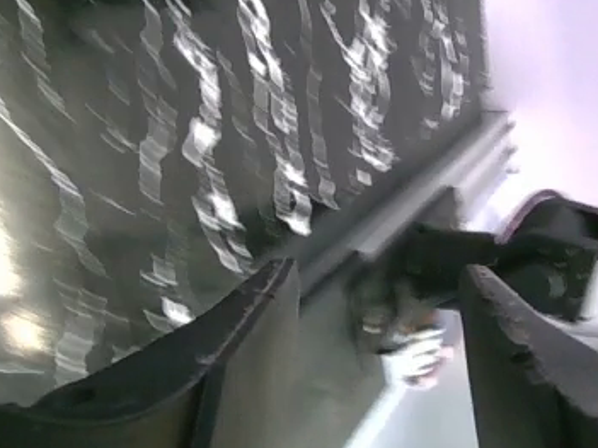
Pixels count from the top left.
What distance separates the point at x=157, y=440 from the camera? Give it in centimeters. 6.8
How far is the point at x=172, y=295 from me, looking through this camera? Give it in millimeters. 315
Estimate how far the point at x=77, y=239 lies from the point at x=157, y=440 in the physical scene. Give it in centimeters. 21.5
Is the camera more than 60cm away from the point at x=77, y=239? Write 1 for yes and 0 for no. 0
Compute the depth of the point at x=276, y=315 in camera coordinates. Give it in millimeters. 129
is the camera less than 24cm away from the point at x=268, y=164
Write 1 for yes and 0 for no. 0
